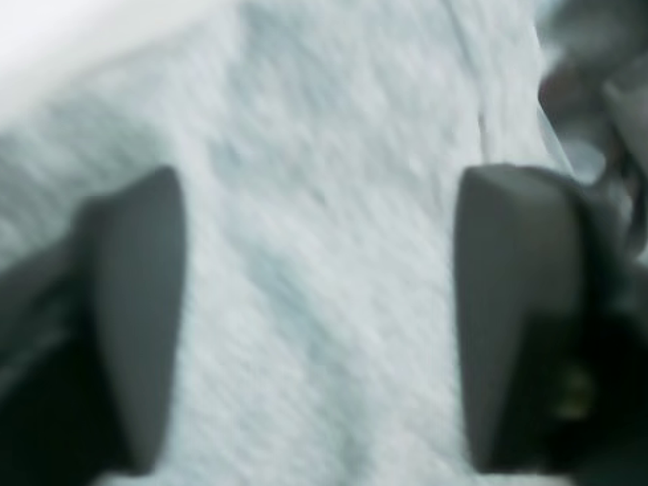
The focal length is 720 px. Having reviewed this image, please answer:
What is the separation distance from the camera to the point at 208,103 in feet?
0.618

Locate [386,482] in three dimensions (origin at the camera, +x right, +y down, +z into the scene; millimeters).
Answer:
(18, 70, 208)

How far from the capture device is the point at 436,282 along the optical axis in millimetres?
216

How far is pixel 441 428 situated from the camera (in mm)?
217

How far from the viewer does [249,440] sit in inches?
7.53

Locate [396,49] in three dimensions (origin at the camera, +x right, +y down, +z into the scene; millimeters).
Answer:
(22, -56, 211)

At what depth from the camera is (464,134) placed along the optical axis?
0.723 feet

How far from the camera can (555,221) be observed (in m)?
0.088

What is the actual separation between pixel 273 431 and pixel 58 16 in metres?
0.119

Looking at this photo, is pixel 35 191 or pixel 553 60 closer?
pixel 35 191

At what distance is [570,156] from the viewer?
243 mm

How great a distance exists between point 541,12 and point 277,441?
0.526 ft

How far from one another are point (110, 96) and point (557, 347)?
0.134 m

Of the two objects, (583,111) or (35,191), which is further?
(583,111)

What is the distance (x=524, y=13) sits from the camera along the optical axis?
9.18 inches

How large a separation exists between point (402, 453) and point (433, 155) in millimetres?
89
